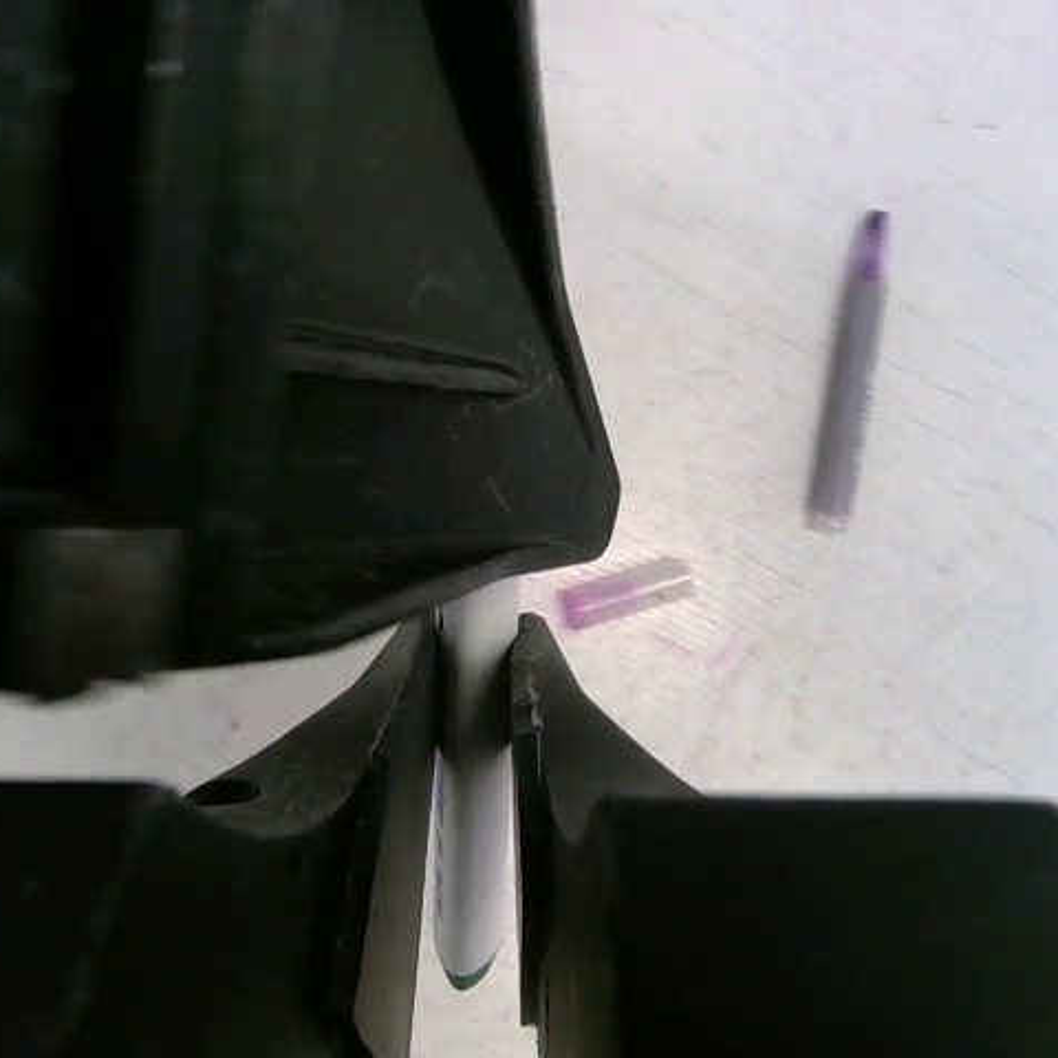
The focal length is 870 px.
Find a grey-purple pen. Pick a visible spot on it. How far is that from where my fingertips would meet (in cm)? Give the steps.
Where the fingertips would meet: at (477, 638), depth ≈ 14.9 cm
Grey-purple pen: at (862, 303), depth ≈ 27.5 cm
Forward = object depth - fingertip depth = 27.5 - 14.9 = 12.6 cm
Right of the fingertips ≈ 11.8 cm
Down from the fingertips ≈ -9.3 cm
Distance = √(forward² + right² + down²) = √(12.6² + 11.8² + (-9.3)²) = 19.6 cm
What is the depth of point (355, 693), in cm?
10.7
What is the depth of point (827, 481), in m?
0.273
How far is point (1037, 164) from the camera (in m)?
0.294
